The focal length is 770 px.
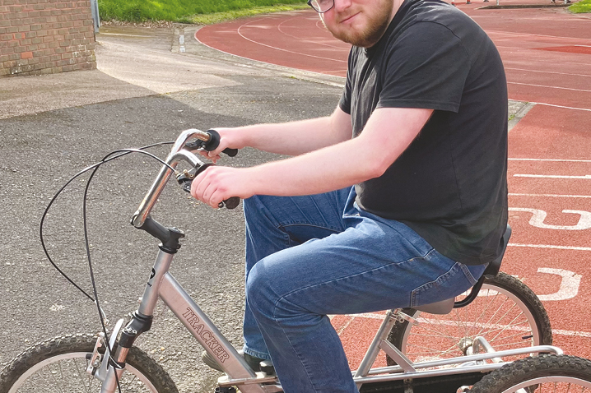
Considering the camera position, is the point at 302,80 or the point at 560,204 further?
the point at 302,80

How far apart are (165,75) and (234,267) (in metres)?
8.63

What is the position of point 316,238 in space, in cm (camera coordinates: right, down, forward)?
(8, 15, 286)

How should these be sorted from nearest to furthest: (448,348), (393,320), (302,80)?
(393,320), (448,348), (302,80)

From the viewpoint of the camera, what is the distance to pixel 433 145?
7.75 ft

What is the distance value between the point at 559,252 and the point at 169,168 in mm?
3851

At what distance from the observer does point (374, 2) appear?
246 centimetres

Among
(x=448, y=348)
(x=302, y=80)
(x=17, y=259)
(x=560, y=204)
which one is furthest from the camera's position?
(x=302, y=80)

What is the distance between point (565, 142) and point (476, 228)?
292 inches

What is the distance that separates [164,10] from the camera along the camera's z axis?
2822 centimetres

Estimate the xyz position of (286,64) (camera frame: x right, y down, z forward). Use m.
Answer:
(-0.20, -3.08, 17.91)

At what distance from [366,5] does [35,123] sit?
23.1 feet

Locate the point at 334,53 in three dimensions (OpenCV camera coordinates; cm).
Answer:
(101, -370, 1983)

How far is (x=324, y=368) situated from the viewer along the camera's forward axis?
2.43 m

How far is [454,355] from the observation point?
11.3ft

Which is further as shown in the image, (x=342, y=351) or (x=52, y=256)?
(x=52, y=256)

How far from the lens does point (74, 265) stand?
16.9 feet

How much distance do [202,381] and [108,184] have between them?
135 inches

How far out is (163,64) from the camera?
14989mm

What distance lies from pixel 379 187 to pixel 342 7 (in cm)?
59

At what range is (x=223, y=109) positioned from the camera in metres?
10.3

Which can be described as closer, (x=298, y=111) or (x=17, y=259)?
(x=17, y=259)

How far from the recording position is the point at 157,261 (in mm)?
2552
